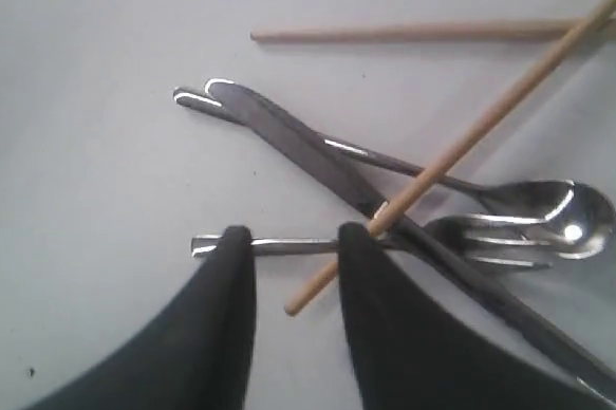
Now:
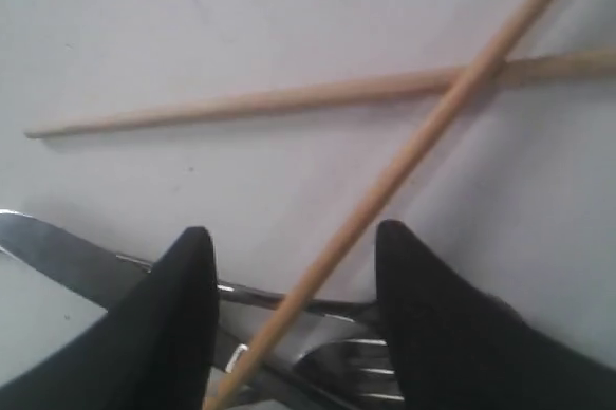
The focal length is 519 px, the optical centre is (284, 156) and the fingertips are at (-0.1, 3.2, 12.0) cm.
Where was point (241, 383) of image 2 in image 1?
[382, 228]
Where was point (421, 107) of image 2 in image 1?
[543, 50]
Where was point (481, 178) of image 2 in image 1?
[581, 107]
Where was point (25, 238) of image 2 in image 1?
[240, 102]
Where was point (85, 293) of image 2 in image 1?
[279, 149]
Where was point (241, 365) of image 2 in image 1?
[384, 214]
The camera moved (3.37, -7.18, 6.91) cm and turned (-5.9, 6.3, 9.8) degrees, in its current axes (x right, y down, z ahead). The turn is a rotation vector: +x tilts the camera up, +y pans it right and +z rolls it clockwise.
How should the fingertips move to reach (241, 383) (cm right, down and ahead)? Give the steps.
Same point in image 1: (382, 228)
Lens distortion: small
With the camera's turn undone = (382, 228) rotated by (5.9, -6.3, -9.8) degrees = (330, 161)
Parallax in y = 161 - 383 = -222 px
Pixels from centre = 161 - 156 = 5 px
Depth = (focal length × move down - pixels from centre × move ahead) / parallax = (519 × (-7.18) - 5 × 6.91) / (-222) = (-3726.42 - 34.55) / (-222) = -3760.97 / (-222) = 16.9 cm
Right of the camera = (x - centre x) × depth / focal length = (241 - 284) × 16.9 / 519 = -1.4 cm
Down from the camera = (y - centre y) × depth / focal length = (383 - 156) × 16.9 / 519 = 7.4 cm
Offset = (right, down, depth) - fingertips = (-1.4, 7.4, 16.9) - (-0.1, 3.2, 12.0) = (-1.3, 4.2, 4.9) cm
Between the fingers? no
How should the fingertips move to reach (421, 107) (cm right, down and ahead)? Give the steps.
Same point in image 1: (543, 50)
Lens distortion: small
With the camera's turn undone = (543, 50) rotated by (5.9, -6.3, -9.8) degrees = (456, -38)
Parallax in y = -38 - 107 = -145 px
Pixels from centre = -38 - 156 = -194 px
Depth = (focal length × move down - pixels from centre × move ahead) / parallax = (519 × (-7.18) - (-194) × 6.91) / (-145) = (-3726.42 - (-1340.54)) / (-145) = -2385.88 / (-145) = 16.5 cm
Right of the camera = (x - centre x) × depth / focal length = (421 - 284) × 16.5 / 519 = 4.4 cm
Down from the camera = (y - centre y) × depth / focal length = (107 - 156) × 16.5 / 519 = -1.6 cm
Offset = (right, down, depth) - fingertips = (4.4, -1.6, 16.5) - (-0.1, 3.2, 12.0) = (4.5, -4.8, 4.5) cm
Between the fingers? no
